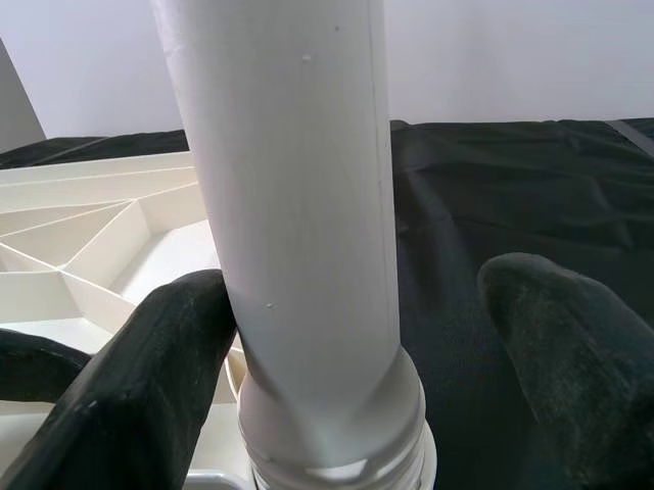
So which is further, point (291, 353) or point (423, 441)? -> Looks like point (423, 441).
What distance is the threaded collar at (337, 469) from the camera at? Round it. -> About 8 centimeters.
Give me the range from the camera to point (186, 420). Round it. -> Looks like 7 centimeters.
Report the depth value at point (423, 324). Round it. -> Somewhere near 22 centimeters.
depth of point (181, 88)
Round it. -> It's 6 centimeters away.
